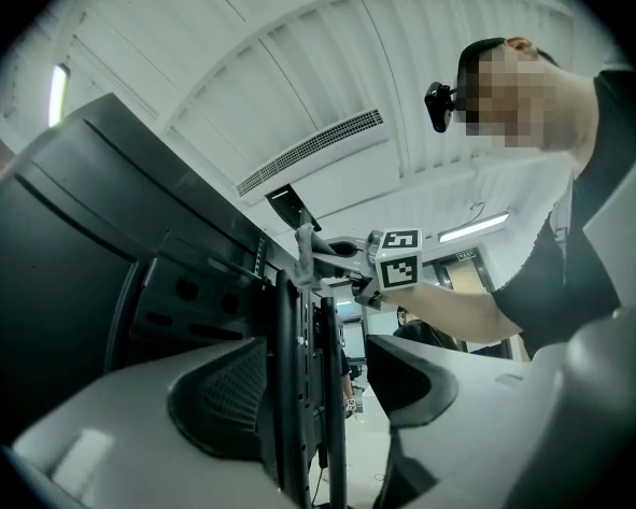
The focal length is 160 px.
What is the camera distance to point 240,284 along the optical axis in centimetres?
24.3

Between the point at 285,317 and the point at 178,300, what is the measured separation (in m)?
0.174

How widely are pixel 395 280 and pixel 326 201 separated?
58.49 inches

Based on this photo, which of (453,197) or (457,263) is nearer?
(453,197)

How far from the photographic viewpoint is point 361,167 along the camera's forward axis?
1.278 m

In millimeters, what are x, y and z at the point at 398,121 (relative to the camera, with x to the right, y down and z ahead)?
(717, -1198, 1138)

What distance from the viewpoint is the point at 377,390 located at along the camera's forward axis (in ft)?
0.231

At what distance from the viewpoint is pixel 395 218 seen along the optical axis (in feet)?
7.652

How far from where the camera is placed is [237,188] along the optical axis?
1.424m

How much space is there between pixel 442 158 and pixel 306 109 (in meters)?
1.535

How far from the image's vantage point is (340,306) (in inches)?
140.59

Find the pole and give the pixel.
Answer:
(331, 419)

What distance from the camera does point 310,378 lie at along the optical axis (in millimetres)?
325

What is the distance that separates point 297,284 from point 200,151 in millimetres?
1851

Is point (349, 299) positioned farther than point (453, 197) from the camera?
Yes

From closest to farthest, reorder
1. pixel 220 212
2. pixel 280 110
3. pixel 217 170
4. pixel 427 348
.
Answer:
pixel 427 348
pixel 220 212
pixel 280 110
pixel 217 170

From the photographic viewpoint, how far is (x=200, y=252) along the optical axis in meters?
0.194

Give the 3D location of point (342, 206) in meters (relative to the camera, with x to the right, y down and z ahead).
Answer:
(0.257, -0.506, 1.651)
